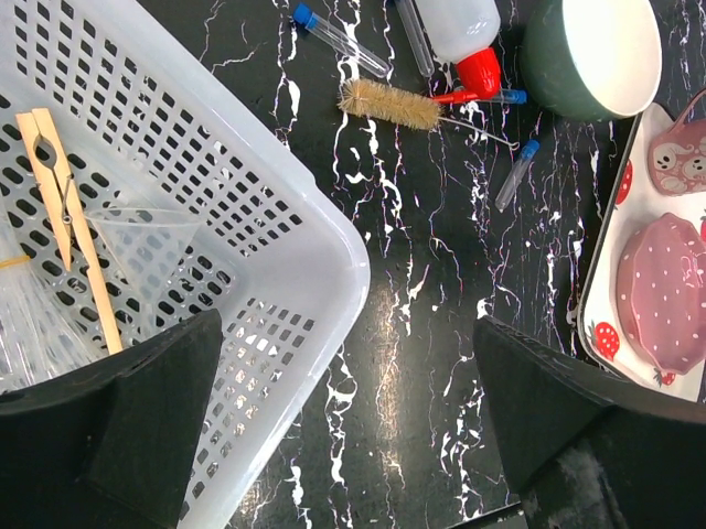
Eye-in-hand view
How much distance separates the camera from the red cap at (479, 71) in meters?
0.367
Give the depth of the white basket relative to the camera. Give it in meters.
0.227
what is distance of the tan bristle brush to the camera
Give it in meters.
0.337
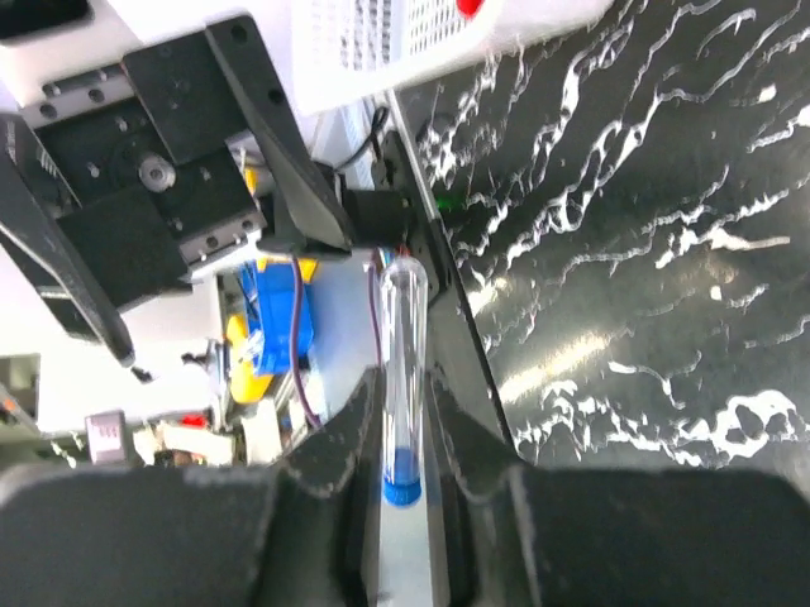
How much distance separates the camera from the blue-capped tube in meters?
0.125
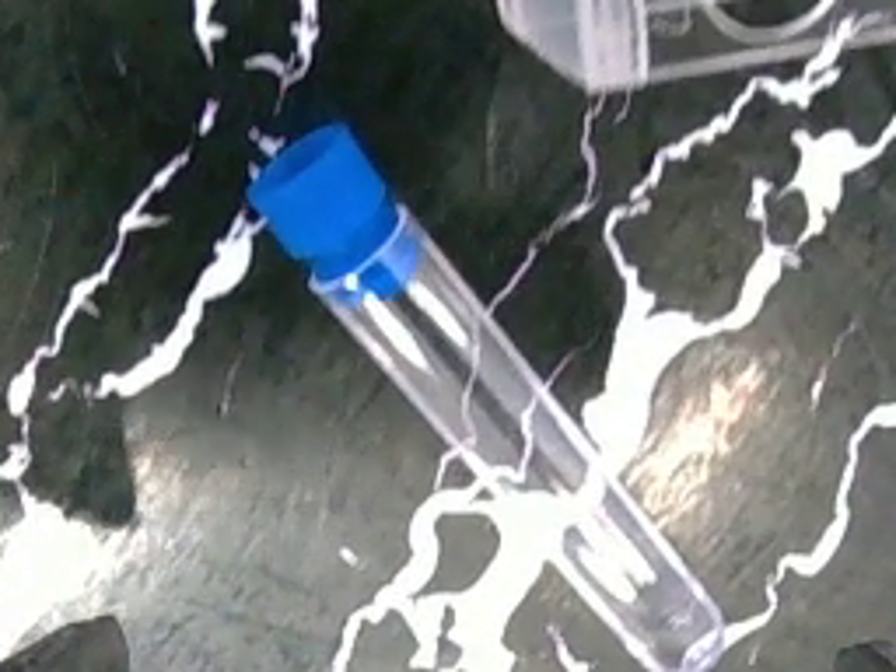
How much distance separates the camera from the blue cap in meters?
0.142
